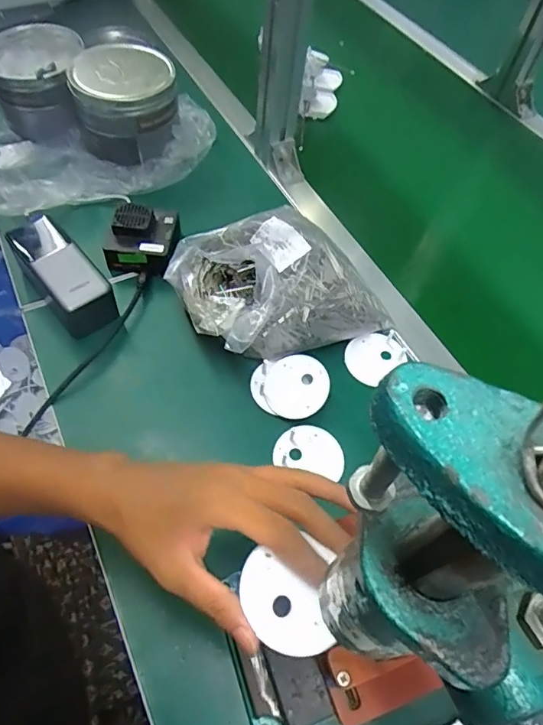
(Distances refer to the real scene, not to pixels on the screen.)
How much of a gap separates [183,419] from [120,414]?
63mm

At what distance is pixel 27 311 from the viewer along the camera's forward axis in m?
0.52

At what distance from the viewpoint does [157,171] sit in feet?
2.06

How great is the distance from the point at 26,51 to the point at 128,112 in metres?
0.18

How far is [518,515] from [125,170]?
613 millimetres

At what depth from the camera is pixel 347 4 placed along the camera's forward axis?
2.443 ft

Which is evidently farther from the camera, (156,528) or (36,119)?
(36,119)

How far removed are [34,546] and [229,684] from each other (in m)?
0.30

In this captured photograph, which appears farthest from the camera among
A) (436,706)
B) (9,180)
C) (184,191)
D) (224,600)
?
(184,191)

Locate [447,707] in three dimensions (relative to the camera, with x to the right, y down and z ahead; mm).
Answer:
(124, 242, 361)

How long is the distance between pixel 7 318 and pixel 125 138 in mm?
401

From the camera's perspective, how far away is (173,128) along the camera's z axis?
0.60m

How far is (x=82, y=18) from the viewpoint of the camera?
0.81 meters

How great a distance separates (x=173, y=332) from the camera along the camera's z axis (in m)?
0.52

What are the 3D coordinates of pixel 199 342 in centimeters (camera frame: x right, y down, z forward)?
(-7.5, -2.2, 52.1)

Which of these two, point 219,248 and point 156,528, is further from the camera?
point 219,248

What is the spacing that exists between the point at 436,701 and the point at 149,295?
0.44 meters

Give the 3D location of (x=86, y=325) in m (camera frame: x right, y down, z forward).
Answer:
(-0.185, -0.037, 0.495)

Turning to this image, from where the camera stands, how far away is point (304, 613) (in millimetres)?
286

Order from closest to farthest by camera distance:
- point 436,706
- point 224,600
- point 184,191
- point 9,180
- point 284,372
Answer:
point 224,600 → point 436,706 → point 284,372 → point 9,180 → point 184,191

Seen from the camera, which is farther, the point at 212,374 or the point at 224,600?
the point at 212,374

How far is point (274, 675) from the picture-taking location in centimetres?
32.3

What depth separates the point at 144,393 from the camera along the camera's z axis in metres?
0.51
